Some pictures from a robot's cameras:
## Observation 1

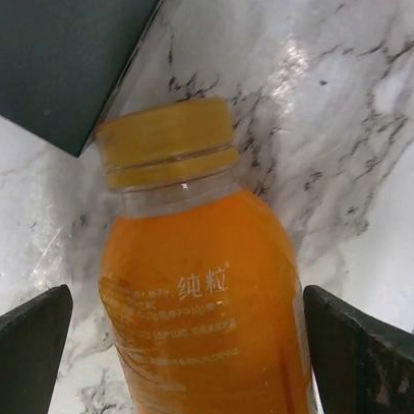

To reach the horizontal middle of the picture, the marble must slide left.
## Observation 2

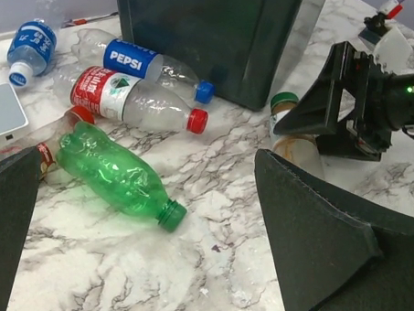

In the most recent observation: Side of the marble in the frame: left.
